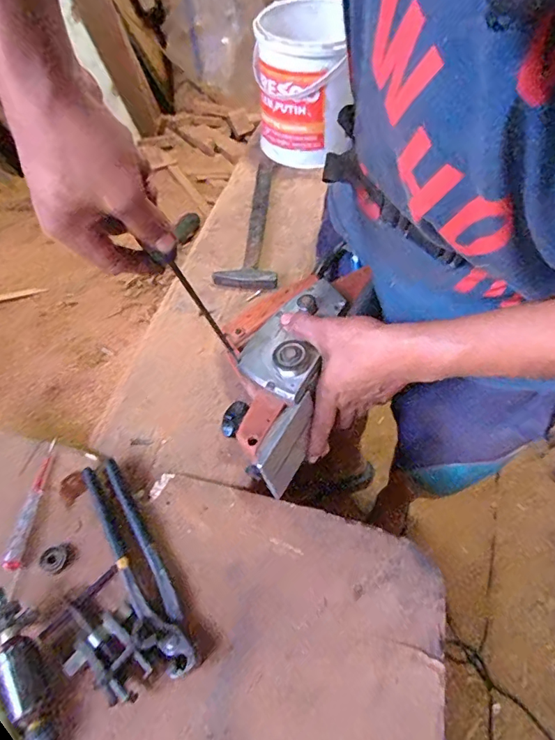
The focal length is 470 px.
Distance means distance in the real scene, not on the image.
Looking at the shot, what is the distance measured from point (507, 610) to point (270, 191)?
1.086 metres

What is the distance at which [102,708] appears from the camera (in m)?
0.379

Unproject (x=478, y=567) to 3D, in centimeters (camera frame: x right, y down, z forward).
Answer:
(52.9, 52.0, 123.2)

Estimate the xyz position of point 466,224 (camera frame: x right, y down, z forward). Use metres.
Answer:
(0.114, -0.088, 0.288)

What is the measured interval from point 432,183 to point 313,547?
1.106ft

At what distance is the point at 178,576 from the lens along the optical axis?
1.425ft

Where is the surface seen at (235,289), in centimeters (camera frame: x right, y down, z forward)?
(-6.0, -11.3, 66.4)

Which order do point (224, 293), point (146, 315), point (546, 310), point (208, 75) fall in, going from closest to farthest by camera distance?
1. point (546, 310)
2. point (224, 293)
3. point (146, 315)
4. point (208, 75)

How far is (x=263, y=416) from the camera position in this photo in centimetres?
45.1

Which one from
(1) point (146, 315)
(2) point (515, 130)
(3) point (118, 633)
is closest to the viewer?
(2) point (515, 130)

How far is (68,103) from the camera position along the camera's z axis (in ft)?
0.861

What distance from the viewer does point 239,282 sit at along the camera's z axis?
66.5 centimetres

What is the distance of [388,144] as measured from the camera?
314 mm

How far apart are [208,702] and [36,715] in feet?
0.436

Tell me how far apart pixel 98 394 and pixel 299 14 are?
68.5 cm

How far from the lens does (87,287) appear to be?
2.806 ft

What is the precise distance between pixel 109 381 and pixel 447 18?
1.958 ft

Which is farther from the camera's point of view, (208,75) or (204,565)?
(208,75)

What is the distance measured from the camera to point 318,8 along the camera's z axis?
779 mm

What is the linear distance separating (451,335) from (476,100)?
0.199m

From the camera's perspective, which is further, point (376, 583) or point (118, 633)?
point (376, 583)

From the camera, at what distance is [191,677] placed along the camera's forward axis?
0.387m

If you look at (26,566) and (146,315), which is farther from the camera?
(146,315)
